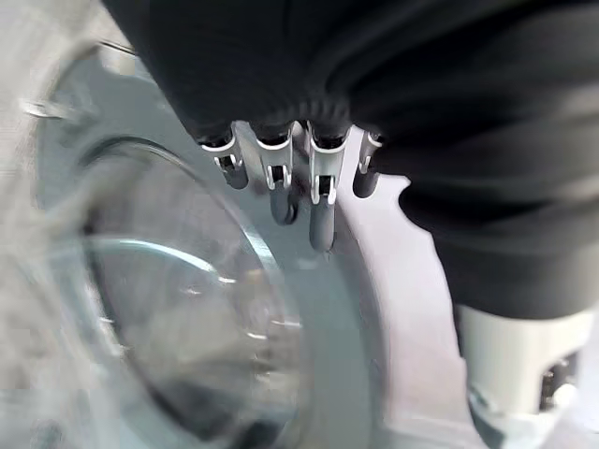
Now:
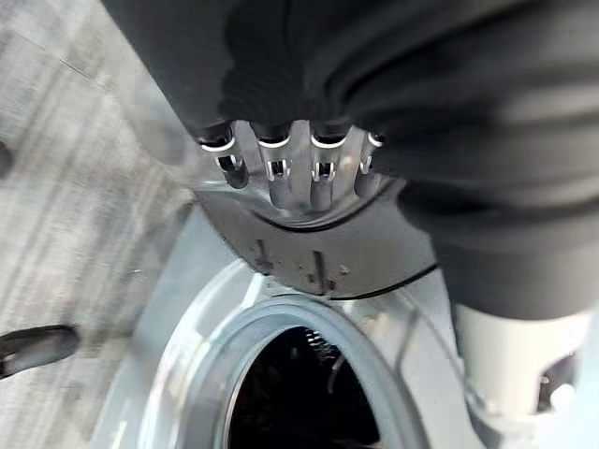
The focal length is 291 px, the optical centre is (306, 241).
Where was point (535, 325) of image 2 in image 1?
on the gripper
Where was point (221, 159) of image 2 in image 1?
on the gripper
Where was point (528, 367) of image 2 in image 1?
on the gripper
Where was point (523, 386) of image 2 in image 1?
on the gripper
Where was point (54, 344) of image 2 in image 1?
out of view
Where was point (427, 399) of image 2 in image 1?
out of view
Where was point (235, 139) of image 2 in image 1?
on the gripper
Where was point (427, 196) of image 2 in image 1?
on the gripper
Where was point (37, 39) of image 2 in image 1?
out of view
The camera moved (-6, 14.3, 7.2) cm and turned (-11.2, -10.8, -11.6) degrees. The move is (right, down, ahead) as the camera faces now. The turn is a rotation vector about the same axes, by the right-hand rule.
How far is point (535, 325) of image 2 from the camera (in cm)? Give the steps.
Match in image 1: it moves with the camera, so can't triangulate
Depth ≈ 6.3 cm
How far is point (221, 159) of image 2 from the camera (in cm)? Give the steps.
Match in image 1: it moves with the camera, so can't triangulate
Depth ≈ 15.1 cm
